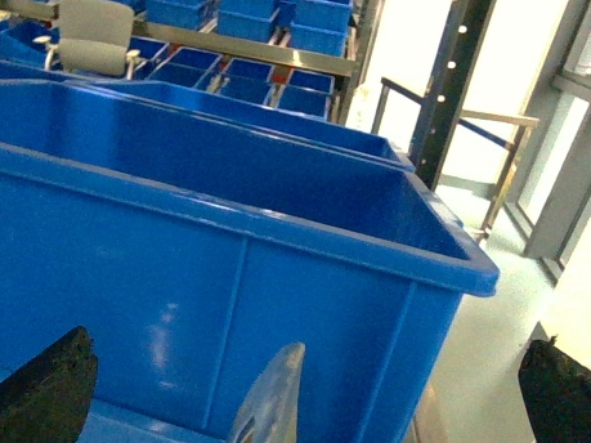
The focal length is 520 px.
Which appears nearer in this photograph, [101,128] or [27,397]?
[27,397]

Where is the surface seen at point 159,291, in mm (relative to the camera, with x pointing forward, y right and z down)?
(312, -84, 43)

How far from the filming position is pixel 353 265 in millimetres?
297

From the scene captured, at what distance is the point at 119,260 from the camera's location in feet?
1.02

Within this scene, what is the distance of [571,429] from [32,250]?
12.19 inches

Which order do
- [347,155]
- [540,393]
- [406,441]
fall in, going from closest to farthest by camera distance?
[540,393] → [406,441] → [347,155]

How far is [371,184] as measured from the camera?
63.4 centimetres

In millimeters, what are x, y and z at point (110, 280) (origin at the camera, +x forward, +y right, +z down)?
(315, -115, 37)

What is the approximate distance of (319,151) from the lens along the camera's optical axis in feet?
2.09

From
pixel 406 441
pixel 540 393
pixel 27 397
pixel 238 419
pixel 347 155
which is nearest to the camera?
pixel 27 397

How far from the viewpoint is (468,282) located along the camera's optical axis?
291mm

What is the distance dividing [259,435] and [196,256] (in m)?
0.14

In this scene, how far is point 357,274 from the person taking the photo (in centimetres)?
29.9

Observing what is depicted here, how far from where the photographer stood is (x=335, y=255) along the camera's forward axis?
290 millimetres

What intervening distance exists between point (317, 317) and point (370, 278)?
3.9 cm

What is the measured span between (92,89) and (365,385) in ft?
1.76

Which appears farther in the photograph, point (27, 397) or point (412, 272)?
point (412, 272)

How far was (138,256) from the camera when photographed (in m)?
0.31

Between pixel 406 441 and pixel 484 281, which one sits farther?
pixel 406 441

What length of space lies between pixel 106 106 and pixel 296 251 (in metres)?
0.46

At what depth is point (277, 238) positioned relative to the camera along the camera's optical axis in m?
0.29

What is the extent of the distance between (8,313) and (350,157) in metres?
0.42

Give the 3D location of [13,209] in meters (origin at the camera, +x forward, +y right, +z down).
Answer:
(0.307, -0.173, -0.007)
